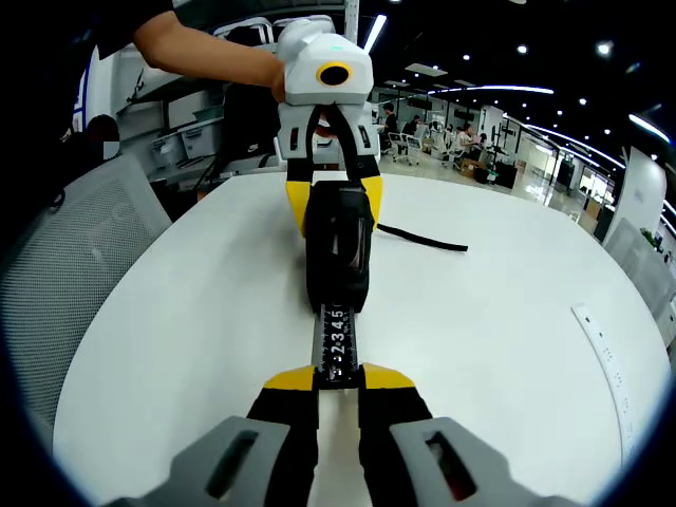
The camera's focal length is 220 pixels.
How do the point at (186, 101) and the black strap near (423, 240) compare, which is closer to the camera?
the black strap near (423, 240)
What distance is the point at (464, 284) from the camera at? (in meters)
about 0.203 m
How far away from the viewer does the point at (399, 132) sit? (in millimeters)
about 4089 mm
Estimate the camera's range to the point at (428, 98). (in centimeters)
about 437.8 cm
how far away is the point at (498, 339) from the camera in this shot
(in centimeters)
about 14.8 cm
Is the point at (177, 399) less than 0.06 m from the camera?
nope
